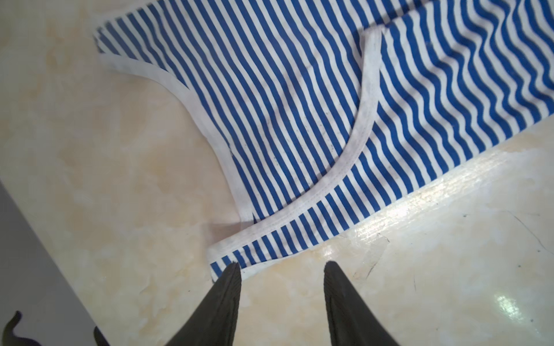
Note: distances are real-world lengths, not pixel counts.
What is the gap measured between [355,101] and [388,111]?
26 mm

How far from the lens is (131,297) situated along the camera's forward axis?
205 mm

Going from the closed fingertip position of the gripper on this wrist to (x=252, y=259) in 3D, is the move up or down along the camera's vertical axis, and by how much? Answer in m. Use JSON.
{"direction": "down", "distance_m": 0.030}

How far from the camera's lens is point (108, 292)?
0.208m

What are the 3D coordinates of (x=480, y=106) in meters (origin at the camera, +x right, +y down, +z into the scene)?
(0.149, -0.042, 0.142)

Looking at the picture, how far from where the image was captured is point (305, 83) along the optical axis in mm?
156

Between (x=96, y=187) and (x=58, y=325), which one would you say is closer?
(x=96, y=187)

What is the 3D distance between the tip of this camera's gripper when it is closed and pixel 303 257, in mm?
89

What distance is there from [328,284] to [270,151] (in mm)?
105

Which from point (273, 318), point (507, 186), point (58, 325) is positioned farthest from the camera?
point (58, 325)

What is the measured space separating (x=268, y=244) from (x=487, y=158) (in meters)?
0.187

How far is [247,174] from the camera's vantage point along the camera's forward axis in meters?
0.173

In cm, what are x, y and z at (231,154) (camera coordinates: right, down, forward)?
(-4.1, -1.1, 17.2)

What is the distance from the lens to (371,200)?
16.1cm

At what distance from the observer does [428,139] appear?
14.9cm

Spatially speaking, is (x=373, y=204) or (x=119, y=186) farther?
(x=119, y=186)

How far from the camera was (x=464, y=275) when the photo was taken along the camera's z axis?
0.533 feet

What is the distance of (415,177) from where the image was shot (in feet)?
0.506

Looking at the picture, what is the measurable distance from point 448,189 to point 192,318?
0.625ft

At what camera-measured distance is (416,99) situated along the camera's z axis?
0.481 feet

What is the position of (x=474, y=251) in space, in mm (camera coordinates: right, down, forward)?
(161, 65, 159)

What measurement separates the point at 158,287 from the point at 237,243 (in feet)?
0.326

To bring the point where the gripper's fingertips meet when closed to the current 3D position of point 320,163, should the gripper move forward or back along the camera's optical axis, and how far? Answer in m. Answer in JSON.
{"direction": "forward", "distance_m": 0.069}

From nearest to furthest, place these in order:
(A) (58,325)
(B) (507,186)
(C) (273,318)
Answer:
1. (B) (507,186)
2. (C) (273,318)
3. (A) (58,325)

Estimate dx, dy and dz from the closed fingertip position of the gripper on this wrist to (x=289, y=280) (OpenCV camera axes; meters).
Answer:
(0.011, 0.049, 0.086)

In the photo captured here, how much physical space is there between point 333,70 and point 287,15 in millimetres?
54

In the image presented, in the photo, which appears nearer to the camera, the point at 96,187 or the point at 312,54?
the point at 312,54
